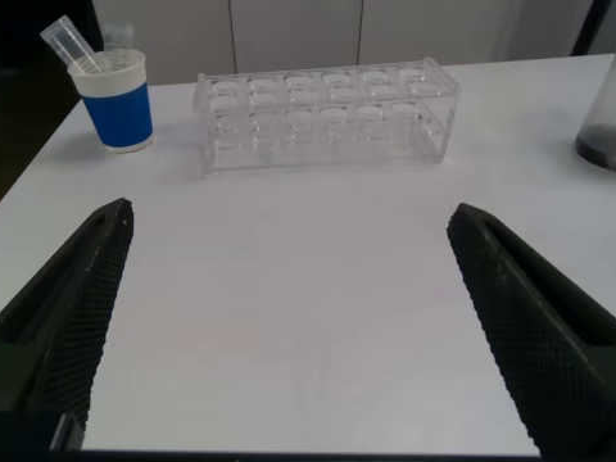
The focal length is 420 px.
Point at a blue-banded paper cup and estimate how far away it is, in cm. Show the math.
Location: (112, 90)
Edges: (89, 111), (148, 94)
Apparent span = √((148 − 89)² + (111 − 94)²) = 61 px
Real span ≈ 6.3 cm
Depth = focal length × real span ÷ apparent span = 420 × 6.3 ÷ 61 = 43.4 cm
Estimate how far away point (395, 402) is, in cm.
22.7
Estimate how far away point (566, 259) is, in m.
0.30
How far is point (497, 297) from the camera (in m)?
0.09
